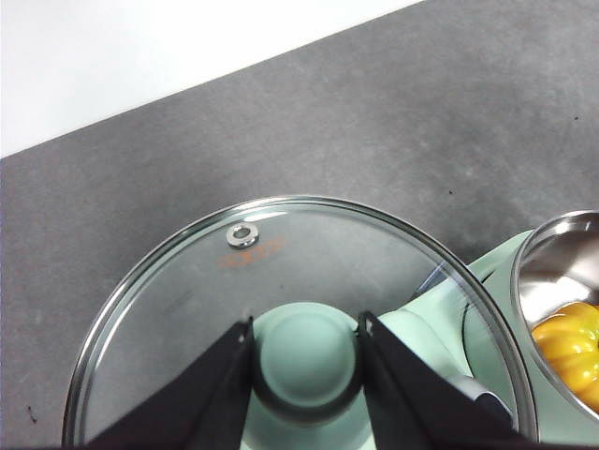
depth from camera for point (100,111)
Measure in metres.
Estimated at 0.489 metres.

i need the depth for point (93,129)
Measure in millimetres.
That's 494 millimetres.

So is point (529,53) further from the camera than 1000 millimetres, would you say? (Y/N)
N

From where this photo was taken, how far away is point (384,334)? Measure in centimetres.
It's 10.4 centimetres away.

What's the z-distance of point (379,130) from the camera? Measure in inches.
Roughly 20.6 inches from the viewpoint.

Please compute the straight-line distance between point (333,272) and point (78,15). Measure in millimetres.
The distance is about 330 millimetres.

